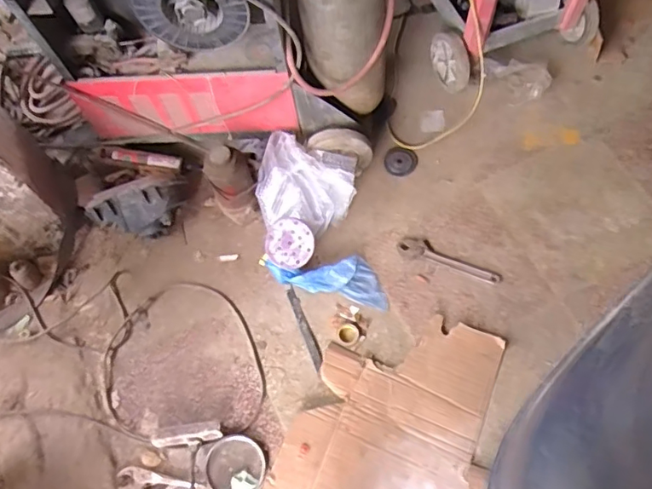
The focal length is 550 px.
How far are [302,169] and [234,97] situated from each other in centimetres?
25.9

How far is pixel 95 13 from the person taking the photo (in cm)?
134.3

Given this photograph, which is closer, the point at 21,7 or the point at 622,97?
the point at 21,7

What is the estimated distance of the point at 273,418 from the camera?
141.4 centimetres

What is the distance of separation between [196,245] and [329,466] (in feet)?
2.383

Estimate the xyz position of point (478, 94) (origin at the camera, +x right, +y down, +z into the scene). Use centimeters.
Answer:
(46.2, -45.6, 167.8)

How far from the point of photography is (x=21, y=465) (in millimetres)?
1402

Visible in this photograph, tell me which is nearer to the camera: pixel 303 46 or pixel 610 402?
pixel 610 402

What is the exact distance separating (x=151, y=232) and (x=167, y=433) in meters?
0.558

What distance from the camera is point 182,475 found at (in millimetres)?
1370

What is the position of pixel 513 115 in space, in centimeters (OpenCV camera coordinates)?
(61.4, -42.3, 181.4)

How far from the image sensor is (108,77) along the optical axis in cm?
147.7

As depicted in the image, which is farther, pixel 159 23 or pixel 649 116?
pixel 649 116

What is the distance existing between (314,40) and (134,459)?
3.741 feet

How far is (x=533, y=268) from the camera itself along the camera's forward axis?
1.494 metres

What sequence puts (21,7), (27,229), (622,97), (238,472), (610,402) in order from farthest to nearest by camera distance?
(622,97) > (27,229) > (238,472) > (21,7) > (610,402)

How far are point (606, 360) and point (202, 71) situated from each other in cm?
119.2

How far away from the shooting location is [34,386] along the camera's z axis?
4.824 feet

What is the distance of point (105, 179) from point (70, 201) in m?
0.127

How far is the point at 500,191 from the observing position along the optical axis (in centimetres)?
160.1

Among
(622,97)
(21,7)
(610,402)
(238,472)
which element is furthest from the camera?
(622,97)

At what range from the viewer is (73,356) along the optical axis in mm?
1494

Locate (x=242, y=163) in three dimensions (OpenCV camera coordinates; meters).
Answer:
(-0.224, -0.216, 1.484)
